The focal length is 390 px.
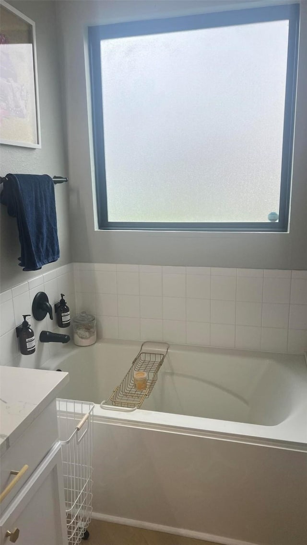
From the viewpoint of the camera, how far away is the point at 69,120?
2176 millimetres

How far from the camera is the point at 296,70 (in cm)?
188

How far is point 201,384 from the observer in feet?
7.23

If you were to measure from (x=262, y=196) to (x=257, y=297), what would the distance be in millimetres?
549

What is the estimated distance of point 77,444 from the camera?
1.41 meters

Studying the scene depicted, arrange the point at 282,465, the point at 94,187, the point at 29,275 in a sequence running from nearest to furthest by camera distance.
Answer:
the point at 282,465 < the point at 29,275 < the point at 94,187

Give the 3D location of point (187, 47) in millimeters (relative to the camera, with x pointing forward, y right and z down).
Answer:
(2035, 180, -1188)

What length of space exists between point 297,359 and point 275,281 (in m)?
0.43

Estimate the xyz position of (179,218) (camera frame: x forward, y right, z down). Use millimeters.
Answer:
(2219, 147, -312)

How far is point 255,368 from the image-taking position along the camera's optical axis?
2102 millimetres

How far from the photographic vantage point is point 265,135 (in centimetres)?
201

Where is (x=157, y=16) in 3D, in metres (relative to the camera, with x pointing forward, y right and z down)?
(1.98, 0.02, -1.31)

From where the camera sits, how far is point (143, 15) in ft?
6.48

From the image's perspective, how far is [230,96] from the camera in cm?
202

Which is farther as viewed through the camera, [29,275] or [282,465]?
[29,275]

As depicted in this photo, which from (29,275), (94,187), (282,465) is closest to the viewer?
(282,465)

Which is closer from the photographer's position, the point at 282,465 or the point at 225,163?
the point at 282,465

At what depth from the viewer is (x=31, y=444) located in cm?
103

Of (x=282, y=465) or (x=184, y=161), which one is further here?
(x=184, y=161)

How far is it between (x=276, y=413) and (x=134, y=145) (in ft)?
5.26

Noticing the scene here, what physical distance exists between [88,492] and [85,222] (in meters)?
1.39

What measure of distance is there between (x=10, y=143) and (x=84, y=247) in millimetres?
799

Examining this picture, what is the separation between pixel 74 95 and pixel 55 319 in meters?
1.25
